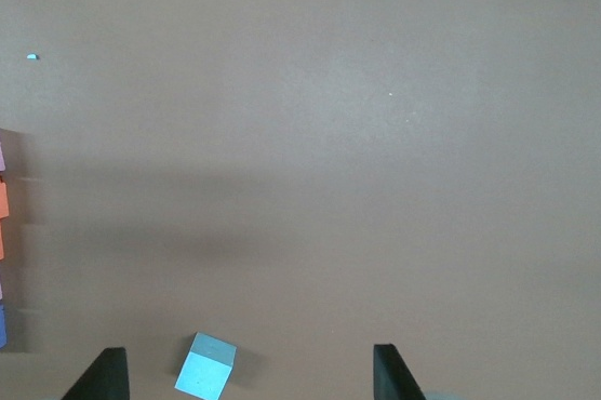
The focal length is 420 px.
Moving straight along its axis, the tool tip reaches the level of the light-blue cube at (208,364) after 0.37 meters.
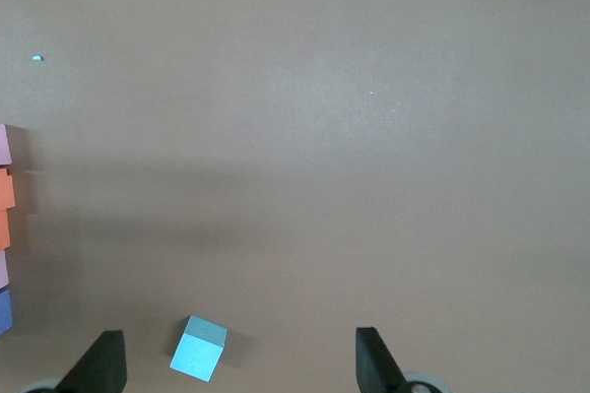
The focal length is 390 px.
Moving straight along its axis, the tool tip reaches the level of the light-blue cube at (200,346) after 0.38 meters.
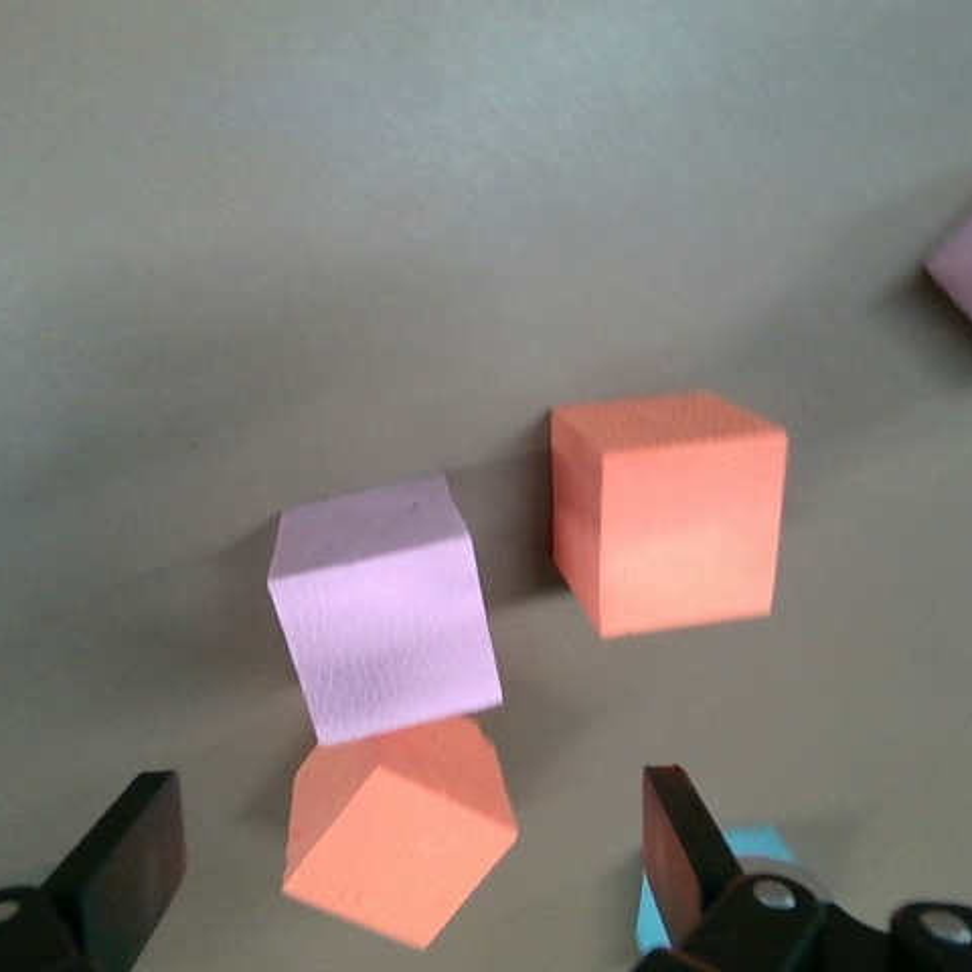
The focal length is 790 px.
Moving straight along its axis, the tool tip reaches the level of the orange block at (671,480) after 0.08 meters.
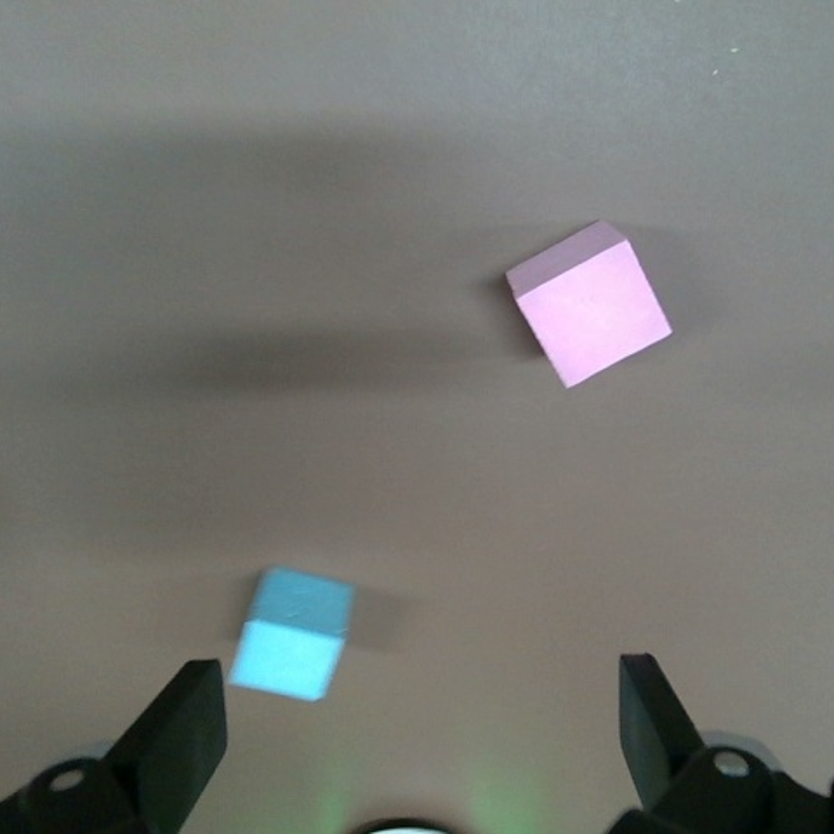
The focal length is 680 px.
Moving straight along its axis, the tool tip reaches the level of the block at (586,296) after 0.20 meters.
